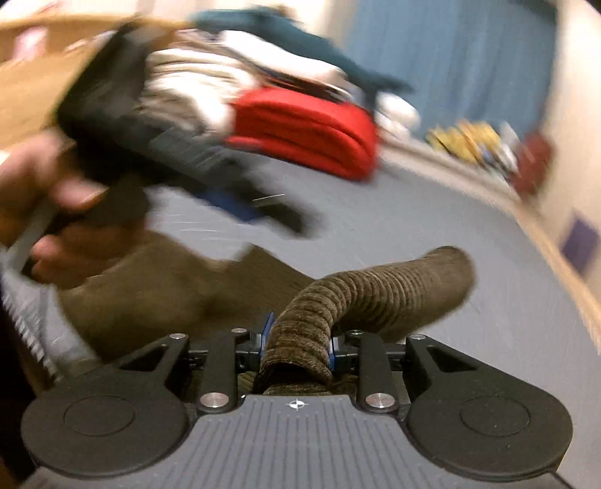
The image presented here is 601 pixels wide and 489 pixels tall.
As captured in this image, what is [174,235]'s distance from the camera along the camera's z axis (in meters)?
0.50

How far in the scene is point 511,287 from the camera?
58.2cm

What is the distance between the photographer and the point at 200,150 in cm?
12.4

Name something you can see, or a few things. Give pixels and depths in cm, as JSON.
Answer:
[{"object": "grey bed", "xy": [413, 226], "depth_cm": 76.0}]

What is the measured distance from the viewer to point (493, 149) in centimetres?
126.4

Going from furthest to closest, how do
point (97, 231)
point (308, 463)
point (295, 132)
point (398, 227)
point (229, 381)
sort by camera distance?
1. point (295, 132)
2. point (398, 227)
3. point (97, 231)
4. point (229, 381)
5. point (308, 463)

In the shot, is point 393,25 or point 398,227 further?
point 393,25

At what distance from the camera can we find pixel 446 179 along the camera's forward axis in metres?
1.31

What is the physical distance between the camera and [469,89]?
1.49 metres

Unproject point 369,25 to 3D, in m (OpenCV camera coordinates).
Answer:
(0.492, -1.668, 1.502)

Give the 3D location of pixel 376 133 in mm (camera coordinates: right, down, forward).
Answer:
(294, -476, 1010)

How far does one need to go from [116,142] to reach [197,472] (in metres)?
0.14

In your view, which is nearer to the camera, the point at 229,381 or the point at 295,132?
the point at 229,381

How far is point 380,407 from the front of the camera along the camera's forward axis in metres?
0.06

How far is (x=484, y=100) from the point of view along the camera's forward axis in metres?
1.50

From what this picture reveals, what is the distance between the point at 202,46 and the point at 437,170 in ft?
4.30

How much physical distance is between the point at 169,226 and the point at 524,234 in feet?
4.53

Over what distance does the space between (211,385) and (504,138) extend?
1.99 meters
